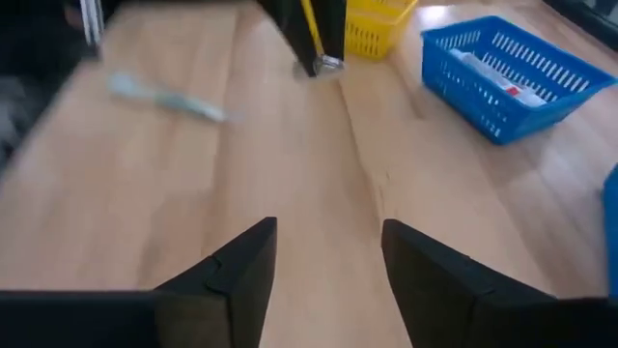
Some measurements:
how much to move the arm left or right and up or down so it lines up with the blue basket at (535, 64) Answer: 24.0 cm to the right; 5.1 cm up
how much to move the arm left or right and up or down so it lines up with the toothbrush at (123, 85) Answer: 22.8 cm to the left; 2.7 cm up
